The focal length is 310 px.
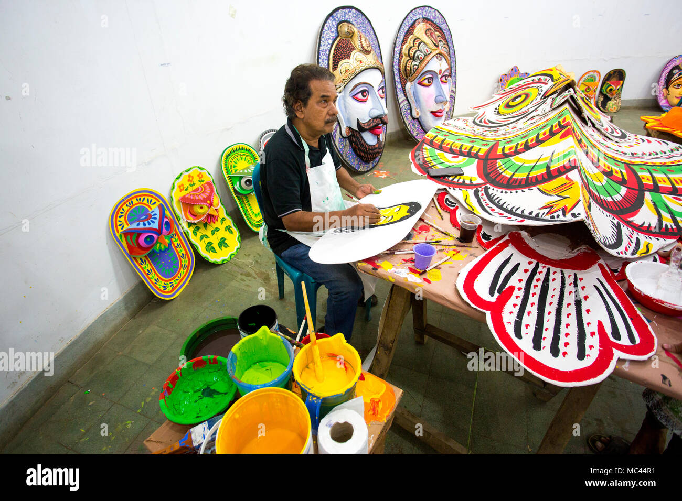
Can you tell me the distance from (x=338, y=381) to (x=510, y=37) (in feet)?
25.7

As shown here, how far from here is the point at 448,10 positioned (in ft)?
17.0

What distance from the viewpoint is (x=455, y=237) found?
1446 millimetres

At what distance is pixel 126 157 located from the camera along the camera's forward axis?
2.11m

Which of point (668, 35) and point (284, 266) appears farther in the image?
point (668, 35)

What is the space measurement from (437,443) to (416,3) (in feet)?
18.6

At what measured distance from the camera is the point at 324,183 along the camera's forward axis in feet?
5.86

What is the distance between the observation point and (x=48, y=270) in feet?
5.71

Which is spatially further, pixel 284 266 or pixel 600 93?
pixel 600 93

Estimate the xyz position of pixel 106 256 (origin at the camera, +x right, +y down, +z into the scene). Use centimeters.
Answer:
(-156, 4, 206)

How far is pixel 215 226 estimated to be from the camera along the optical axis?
285 centimetres

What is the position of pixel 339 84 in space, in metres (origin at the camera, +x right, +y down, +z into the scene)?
(-0.02, -1.93, 3.60)

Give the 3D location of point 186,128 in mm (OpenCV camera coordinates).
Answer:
(-1253, -989, 2518)

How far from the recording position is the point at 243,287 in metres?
2.57

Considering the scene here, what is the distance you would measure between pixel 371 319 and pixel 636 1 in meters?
9.49

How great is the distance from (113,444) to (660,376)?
2.23m

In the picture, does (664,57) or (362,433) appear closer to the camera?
(362,433)

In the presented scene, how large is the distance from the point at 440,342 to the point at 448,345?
0.13 metres

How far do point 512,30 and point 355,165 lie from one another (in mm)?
4998

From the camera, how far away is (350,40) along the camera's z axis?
3.74m

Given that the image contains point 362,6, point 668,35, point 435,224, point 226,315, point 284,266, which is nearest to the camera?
point 435,224

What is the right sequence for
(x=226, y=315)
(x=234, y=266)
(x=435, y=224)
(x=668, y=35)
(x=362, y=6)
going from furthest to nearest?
(x=668, y=35), (x=362, y=6), (x=234, y=266), (x=226, y=315), (x=435, y=224)

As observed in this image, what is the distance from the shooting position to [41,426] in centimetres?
164
